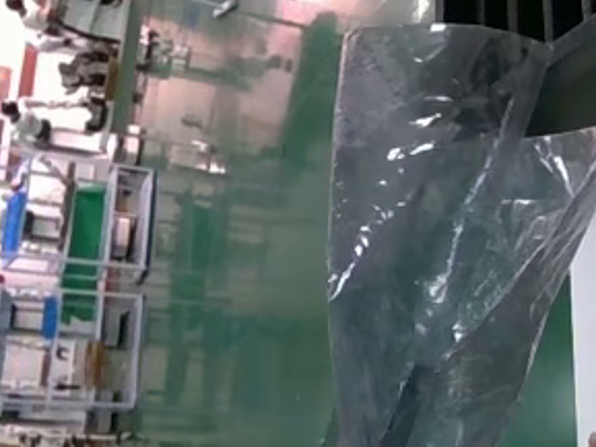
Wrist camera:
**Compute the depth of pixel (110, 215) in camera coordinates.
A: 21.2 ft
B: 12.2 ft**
A

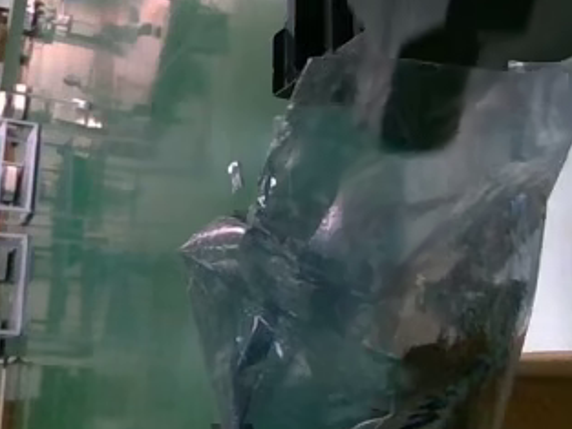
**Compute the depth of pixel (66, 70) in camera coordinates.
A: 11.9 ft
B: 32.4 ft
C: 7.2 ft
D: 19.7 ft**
D

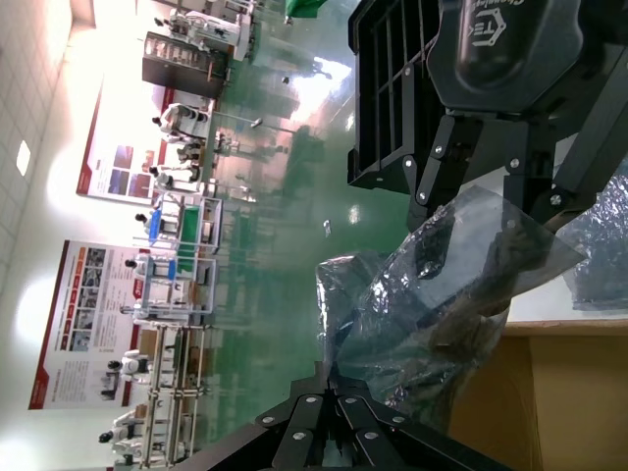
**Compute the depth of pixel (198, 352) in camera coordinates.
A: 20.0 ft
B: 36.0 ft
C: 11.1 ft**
A

